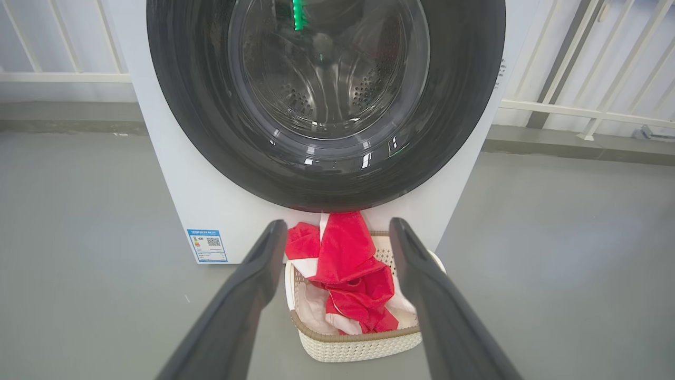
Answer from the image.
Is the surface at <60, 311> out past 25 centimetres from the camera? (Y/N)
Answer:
Y.
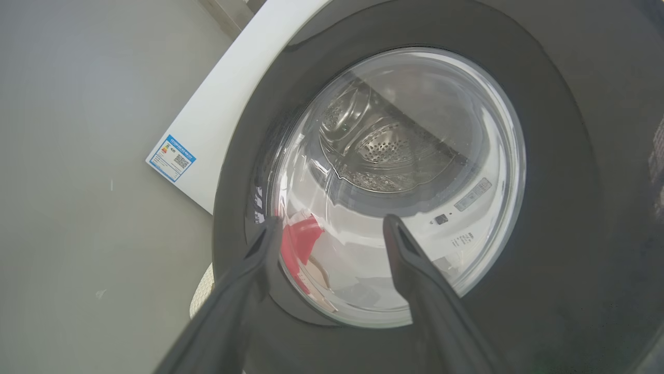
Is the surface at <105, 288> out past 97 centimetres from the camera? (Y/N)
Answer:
N.
